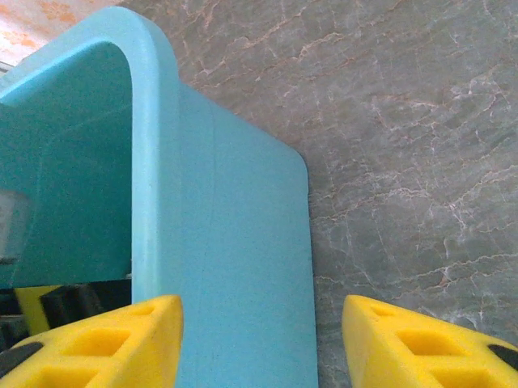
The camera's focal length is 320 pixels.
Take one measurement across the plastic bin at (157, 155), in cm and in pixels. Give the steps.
Physical span ≈ 23.4 cm
Edges: (28, 197), (307, 197)
Apparent span = 307 - 28 = 279 px
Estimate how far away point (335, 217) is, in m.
0.260
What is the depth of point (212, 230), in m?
0.158
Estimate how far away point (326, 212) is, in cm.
26.4
